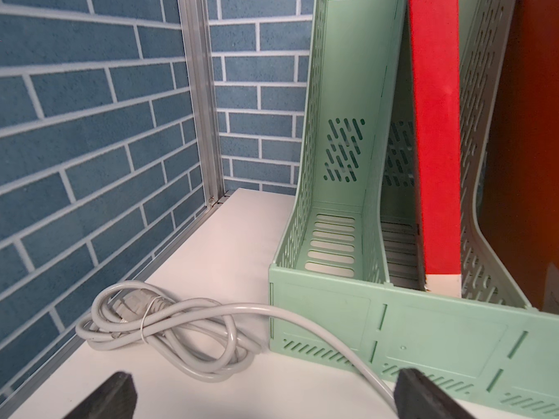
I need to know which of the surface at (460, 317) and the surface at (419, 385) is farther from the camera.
surface at (460, 317)

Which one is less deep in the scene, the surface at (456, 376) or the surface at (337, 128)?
surface at (456, 376)

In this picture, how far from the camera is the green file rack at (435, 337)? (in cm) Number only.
19

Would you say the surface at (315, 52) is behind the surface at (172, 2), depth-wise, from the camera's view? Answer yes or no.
No

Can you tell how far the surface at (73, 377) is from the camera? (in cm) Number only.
22

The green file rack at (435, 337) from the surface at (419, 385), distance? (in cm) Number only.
13

